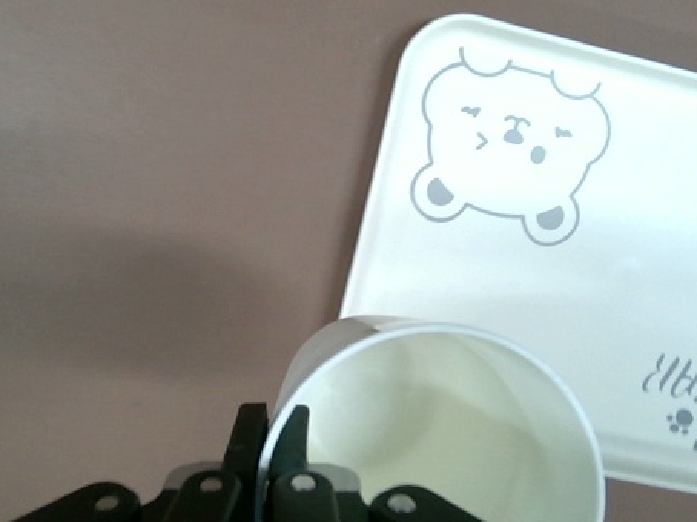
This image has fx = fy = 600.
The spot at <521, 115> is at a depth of 12.4 in.
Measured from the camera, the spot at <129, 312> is 12.0 in away.
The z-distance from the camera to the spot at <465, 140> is 12.3 in.
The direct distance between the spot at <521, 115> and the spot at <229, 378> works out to 8.2 in.
